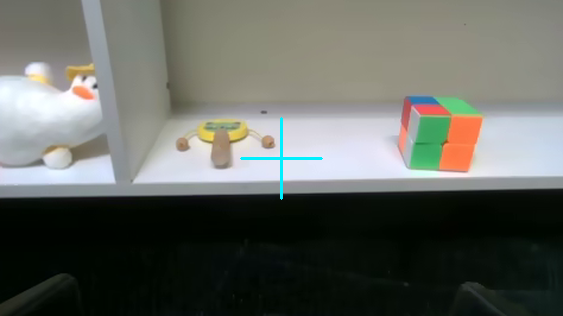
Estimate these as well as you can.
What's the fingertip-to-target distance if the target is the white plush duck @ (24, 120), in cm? 30.4 cm
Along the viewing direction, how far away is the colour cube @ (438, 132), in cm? 32.2 cm
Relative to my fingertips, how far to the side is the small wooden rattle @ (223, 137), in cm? left by 4.6 cm
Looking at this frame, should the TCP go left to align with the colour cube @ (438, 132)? no
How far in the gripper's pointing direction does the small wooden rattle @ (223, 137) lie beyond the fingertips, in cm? 27.0 cm
